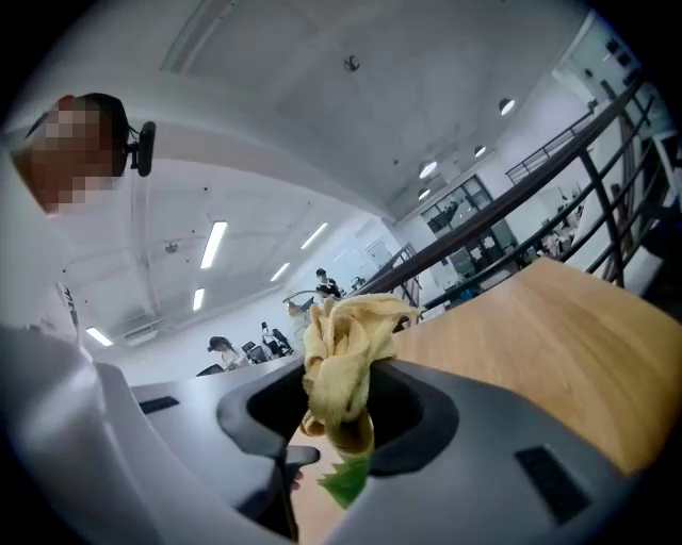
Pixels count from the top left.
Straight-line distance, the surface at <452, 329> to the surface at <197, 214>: 3.8 m.
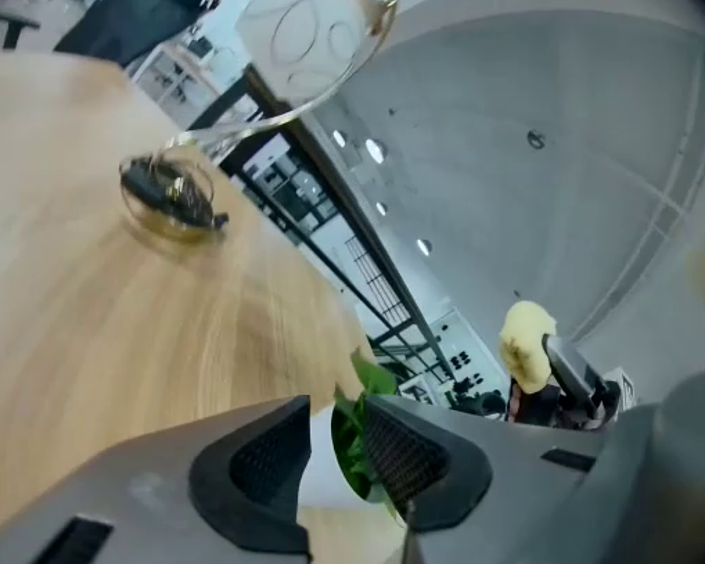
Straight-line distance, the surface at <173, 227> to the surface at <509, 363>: 0.4 m.
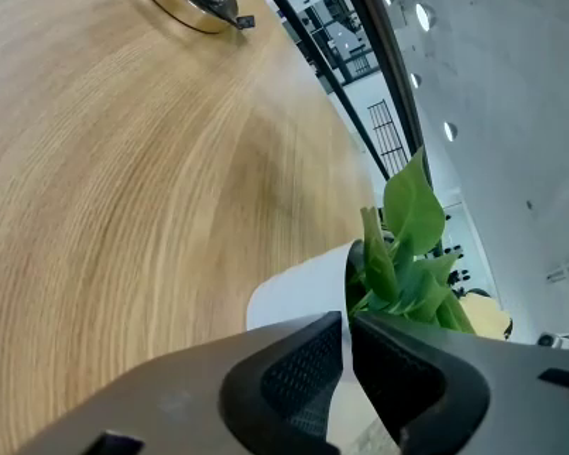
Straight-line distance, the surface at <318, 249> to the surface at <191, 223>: 0.2 m.
